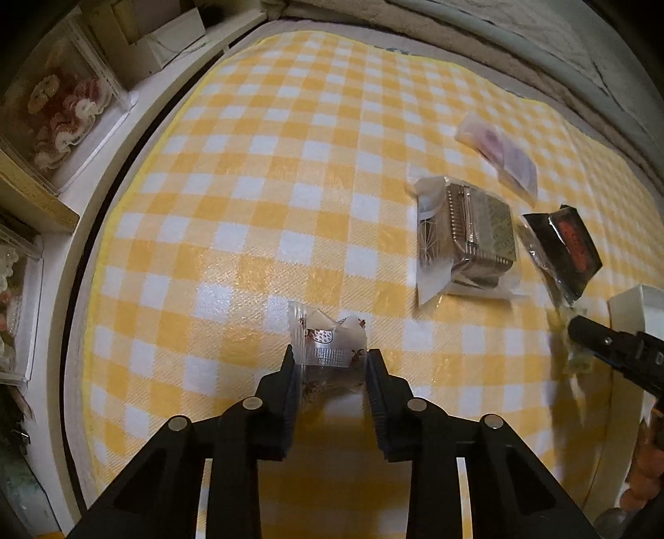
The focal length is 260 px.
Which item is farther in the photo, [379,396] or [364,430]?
[364,430]

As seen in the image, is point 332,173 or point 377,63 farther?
point 377,63

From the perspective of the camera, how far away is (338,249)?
16.2 cm

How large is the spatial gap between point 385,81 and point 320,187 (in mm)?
185

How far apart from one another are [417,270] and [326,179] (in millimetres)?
89

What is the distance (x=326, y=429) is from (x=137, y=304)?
0.139 m

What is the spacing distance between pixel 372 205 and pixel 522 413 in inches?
7.55

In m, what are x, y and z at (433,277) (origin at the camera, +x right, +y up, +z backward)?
(0.062, 0.006, -0.150)

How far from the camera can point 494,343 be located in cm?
15.6

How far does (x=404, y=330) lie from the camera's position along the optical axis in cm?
15.2

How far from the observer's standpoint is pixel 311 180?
175mm

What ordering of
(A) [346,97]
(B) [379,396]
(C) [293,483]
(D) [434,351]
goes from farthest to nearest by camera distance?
1. (A) [346,97]
2. (D) [434,351]
3. (C) [293,483]
4. (B) [379,396]

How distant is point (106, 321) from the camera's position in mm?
134

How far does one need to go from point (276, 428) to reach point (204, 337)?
8.6 cm

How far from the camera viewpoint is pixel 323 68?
0.224 metres

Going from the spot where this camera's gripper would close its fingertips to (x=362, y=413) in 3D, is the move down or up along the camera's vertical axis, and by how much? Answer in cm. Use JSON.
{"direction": "down", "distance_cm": 3.4}

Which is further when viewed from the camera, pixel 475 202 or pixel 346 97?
pixel 346 97

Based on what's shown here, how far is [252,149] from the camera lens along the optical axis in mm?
180

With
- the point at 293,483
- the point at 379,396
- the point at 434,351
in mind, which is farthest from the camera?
the point at 434,351

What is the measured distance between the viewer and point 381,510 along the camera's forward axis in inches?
4.61

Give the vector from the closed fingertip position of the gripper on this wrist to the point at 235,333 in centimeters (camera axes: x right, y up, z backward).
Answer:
(-5.2, 1.0, -1.0)

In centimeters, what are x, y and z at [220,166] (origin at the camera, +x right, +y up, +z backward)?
(-8.2, 9.1, -17.3)

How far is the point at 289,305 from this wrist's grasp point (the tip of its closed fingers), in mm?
36

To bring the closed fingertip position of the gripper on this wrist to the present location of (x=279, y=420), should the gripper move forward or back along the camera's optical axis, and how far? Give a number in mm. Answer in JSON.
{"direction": "back", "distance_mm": 55}

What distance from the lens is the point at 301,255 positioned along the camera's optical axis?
159 millimetres

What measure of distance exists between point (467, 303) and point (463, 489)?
13.0 centimetres

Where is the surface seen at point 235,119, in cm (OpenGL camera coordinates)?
(-8.3, 14.9, -18.9)
